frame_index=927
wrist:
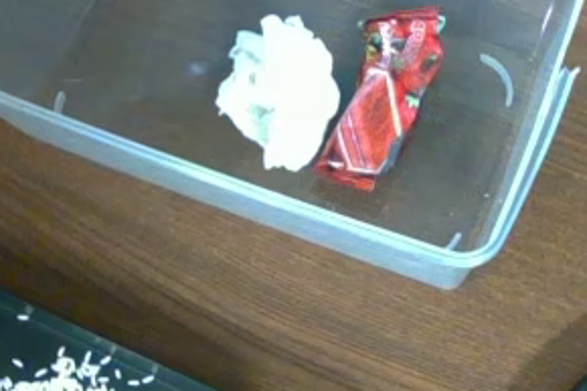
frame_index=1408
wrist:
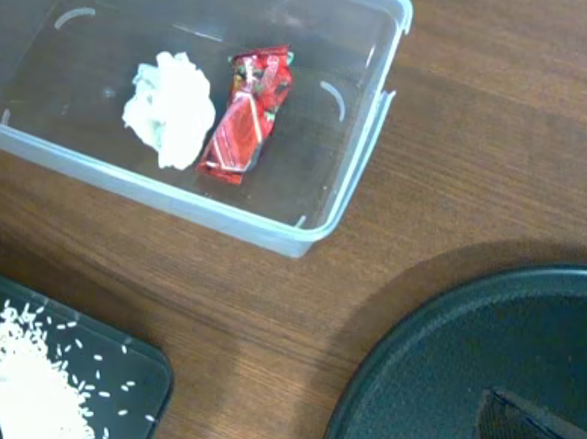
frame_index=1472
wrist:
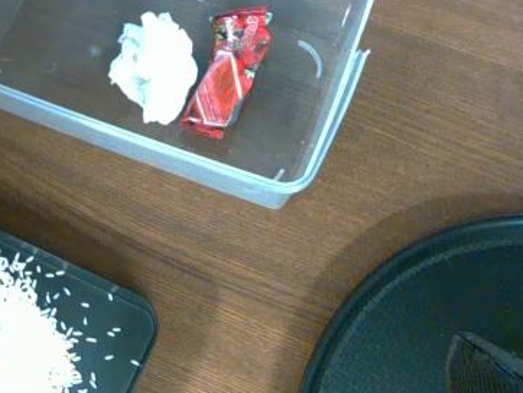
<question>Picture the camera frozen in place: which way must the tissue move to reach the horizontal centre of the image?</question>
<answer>Right</answer>
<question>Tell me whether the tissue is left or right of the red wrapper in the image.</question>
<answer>Left</answer>
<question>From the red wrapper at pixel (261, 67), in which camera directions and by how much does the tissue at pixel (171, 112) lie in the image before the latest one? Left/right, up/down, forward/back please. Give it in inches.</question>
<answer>Left by 2.7 inches, down by 1.7 inches, back by 0.8 inches</answer>
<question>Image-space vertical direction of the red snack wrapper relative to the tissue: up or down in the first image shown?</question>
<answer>Up</answer>
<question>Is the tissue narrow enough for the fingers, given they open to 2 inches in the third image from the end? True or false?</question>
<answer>False</answer>
